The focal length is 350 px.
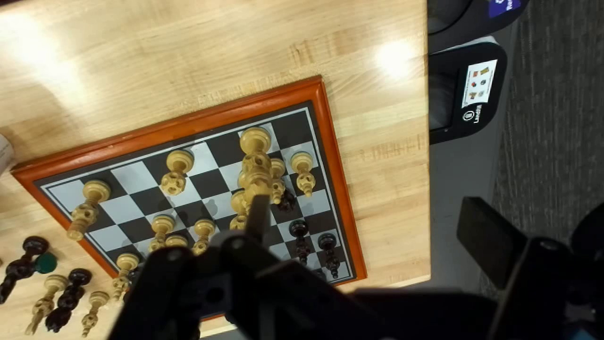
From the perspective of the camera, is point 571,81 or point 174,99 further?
point 571,81

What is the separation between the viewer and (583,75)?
169.6 centimetres

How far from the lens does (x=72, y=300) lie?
1.605ft

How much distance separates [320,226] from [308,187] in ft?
0.319

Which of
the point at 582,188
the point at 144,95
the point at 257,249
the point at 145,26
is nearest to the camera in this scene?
the point at 257,249

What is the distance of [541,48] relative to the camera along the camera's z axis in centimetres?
158.5

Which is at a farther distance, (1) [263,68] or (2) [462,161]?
(2) [462,161]

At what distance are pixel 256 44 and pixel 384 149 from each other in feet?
0.707

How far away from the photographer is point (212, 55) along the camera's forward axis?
0.359m

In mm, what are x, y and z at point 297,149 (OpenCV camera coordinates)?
(-5, -25, 422)

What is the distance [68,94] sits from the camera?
1.192 ft

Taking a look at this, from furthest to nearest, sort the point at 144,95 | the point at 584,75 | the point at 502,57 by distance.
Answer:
1. the point at 584,75
2. the point at 502,57
3. the point at 144,95

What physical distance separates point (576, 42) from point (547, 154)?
0.637m

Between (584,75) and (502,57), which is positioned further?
(584,75)

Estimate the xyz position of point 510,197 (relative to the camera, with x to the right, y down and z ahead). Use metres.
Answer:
(1.288, 0.171, 2.145)

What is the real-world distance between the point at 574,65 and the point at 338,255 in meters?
1.793

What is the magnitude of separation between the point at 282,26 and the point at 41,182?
1.091ft

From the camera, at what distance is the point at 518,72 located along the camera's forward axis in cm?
164.6

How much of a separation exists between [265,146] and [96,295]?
1.264ft

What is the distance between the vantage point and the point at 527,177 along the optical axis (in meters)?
2.057

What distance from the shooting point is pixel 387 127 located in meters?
0.444

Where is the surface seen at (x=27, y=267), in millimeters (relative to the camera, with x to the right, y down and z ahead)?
(-358, 126, 451)

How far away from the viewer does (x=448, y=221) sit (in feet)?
7.114
